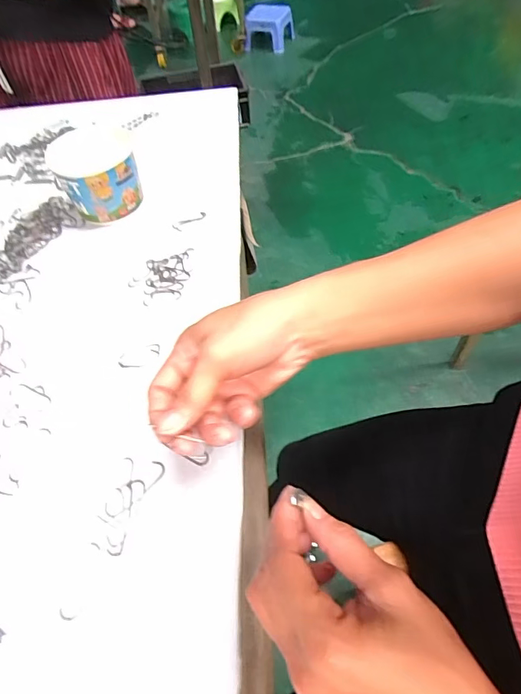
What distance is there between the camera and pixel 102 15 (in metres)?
0.736

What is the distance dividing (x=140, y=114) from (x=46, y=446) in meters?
0.523

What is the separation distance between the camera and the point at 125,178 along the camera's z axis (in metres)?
0.489

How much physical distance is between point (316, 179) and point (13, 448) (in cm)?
164.3

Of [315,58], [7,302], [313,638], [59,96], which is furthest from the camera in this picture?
[315,58]

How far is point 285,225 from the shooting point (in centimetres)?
160.8

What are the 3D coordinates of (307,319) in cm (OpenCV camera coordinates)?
(2.8, -1.7, 26.9)

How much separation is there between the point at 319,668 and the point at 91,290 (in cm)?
39.8

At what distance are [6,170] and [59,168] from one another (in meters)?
0.201

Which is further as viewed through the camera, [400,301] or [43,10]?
[43,10]

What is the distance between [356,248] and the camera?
153.3cm

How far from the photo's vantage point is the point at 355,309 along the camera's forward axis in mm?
276

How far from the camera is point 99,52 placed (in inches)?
29.98

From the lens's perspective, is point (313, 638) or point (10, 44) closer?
point (313, 638)

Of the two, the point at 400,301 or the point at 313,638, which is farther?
the point at 400,301

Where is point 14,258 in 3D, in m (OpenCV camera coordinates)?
(-0.276, -0.099, 0.499)

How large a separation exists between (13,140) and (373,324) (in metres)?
0.633

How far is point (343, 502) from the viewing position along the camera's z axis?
497 mm

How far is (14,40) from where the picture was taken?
0.676 m

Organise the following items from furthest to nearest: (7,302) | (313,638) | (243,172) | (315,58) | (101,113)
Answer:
(315,58), (243,172), (101,113), (7,302), (313,638)

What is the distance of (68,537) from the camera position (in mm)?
322

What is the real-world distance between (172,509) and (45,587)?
0.316 feet

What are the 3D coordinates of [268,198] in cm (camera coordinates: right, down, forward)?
(3.0, -56.0, 167.5)
